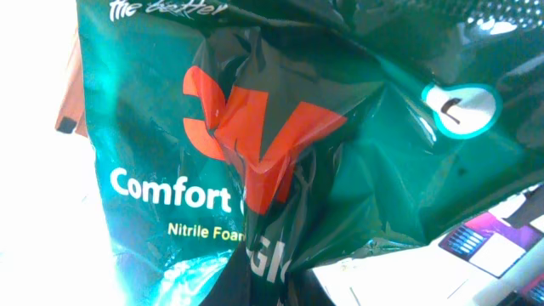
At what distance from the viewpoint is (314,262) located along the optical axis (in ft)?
0.273

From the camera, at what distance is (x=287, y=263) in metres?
0.078

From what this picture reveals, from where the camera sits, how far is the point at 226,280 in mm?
65

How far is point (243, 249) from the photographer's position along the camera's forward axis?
85 mm

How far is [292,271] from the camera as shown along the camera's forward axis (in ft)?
0.231

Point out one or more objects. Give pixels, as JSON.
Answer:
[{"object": "film", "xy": [256, 171]}]
